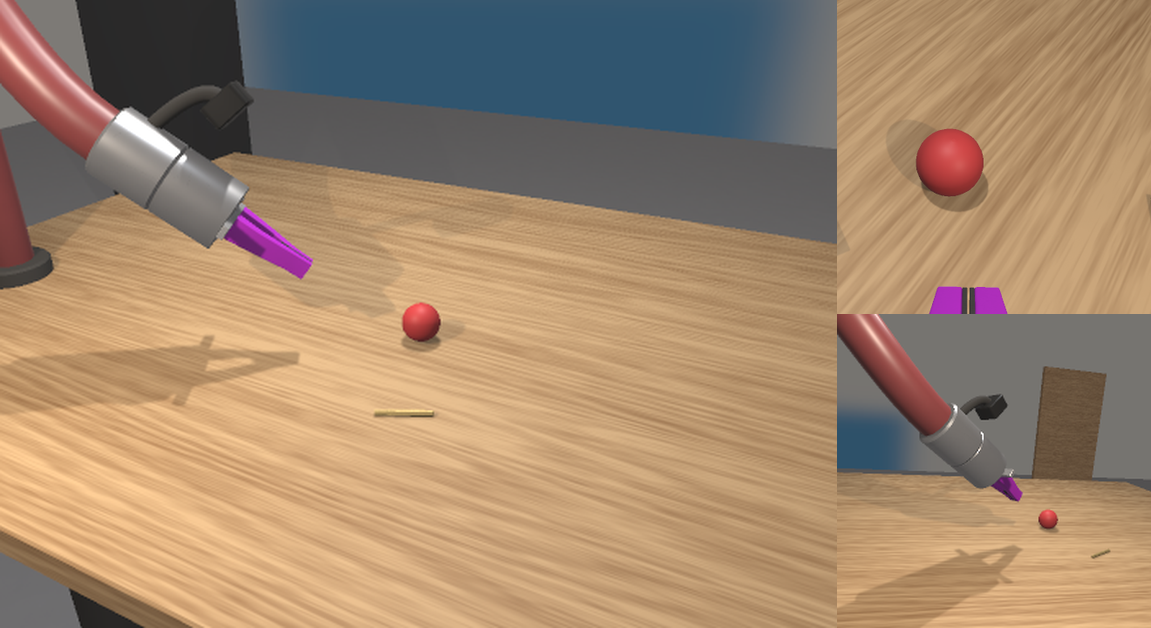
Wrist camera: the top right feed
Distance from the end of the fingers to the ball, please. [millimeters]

Roughly 110 mm.

